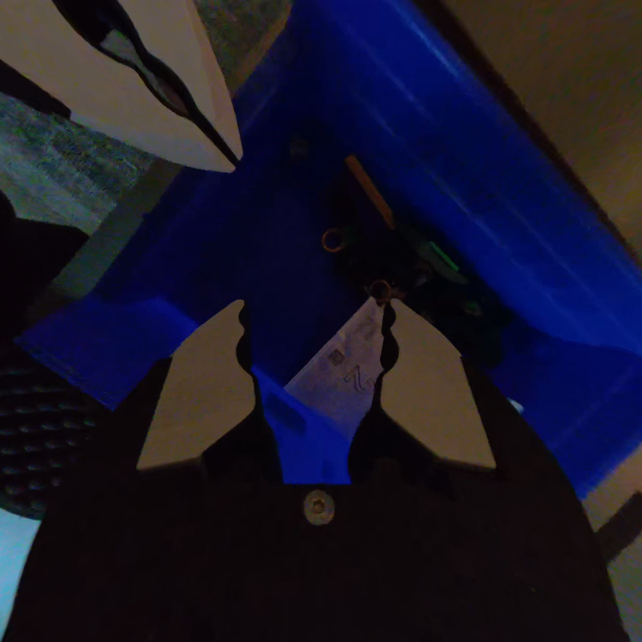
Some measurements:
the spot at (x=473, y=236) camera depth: 18.5 cm.
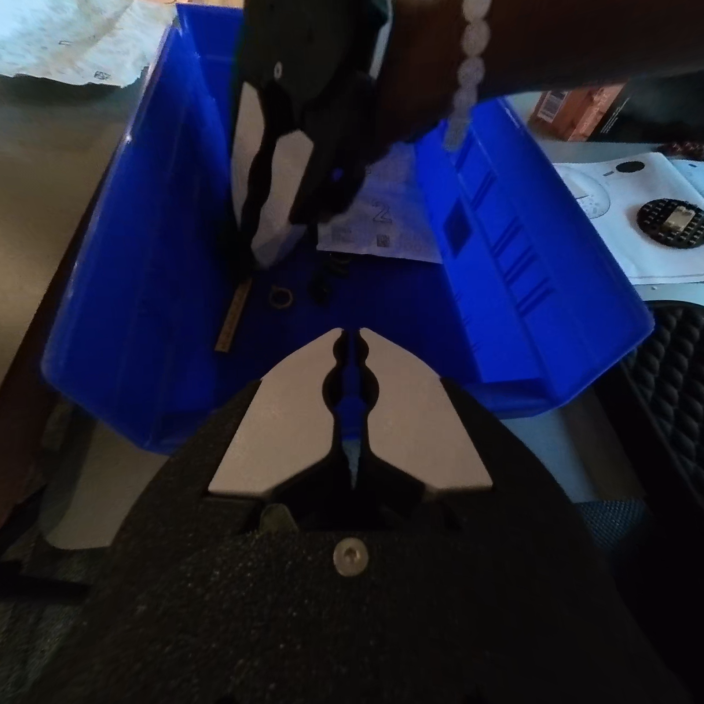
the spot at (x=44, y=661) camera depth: 62.6 cm.
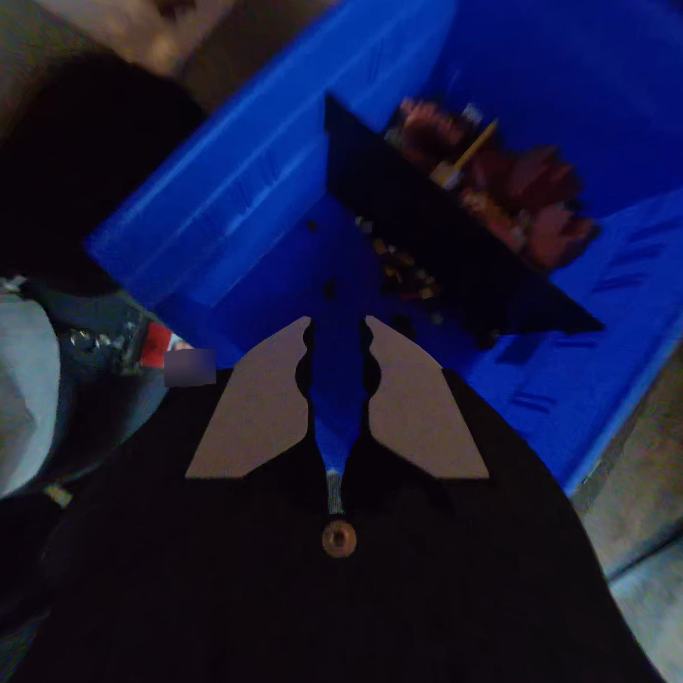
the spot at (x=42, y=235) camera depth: 20.5 cm.
